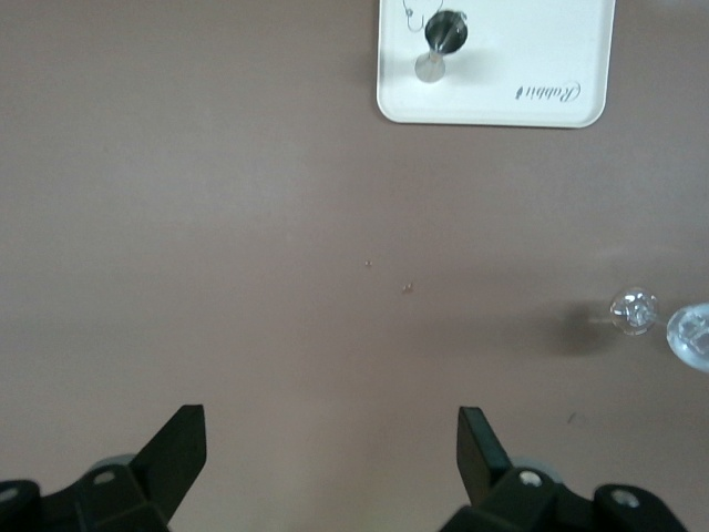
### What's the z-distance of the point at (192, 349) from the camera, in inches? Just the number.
25.0

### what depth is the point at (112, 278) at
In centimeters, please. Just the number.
62.4

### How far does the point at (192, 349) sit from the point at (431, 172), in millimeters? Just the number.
433

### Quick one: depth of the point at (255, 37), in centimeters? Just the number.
57.8

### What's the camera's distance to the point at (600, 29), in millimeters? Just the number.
567

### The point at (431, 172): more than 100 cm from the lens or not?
No.

